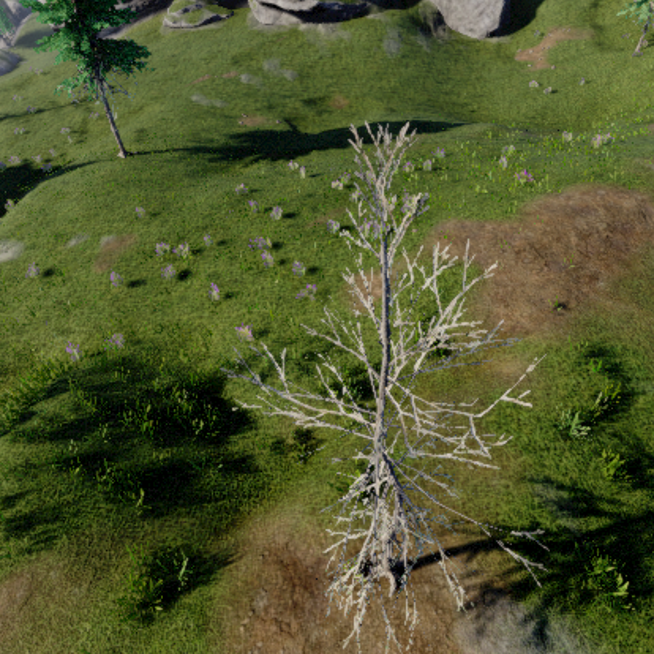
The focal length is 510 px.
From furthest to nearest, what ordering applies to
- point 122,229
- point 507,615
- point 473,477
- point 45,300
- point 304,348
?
point 122,229, point 45,300, point 304,348, point 473,477, point 507,615

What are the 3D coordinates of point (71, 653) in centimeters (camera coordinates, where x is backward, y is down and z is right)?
(-955, 577, -462)

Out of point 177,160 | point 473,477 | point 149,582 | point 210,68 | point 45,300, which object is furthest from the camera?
point 210,68

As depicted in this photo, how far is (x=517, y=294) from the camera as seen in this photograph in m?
15.6

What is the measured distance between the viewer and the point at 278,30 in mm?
41493

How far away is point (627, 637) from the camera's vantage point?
9249 mm

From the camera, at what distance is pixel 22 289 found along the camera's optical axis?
19.4 m

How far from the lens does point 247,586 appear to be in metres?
10.2

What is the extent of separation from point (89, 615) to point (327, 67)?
3906 centimetres

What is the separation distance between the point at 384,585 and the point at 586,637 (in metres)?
3.29

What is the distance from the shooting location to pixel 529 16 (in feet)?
140

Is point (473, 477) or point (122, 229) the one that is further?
point (122, 229)

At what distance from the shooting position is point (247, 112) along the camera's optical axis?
33236 mm

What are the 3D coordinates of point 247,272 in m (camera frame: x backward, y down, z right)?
(-18.64, -2.12, -3.03)

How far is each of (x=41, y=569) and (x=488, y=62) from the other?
45.1 metres

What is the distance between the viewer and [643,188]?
58.8ft

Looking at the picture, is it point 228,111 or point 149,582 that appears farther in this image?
point 228,111

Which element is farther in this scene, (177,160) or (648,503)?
(177,160)

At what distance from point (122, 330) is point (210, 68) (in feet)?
95.4

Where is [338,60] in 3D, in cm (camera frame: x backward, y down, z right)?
(-3884, -2169, 92)

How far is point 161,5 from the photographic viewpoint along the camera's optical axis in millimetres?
47727

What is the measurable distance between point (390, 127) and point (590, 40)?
21423 millimetres

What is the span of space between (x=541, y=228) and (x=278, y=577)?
13.3 metres
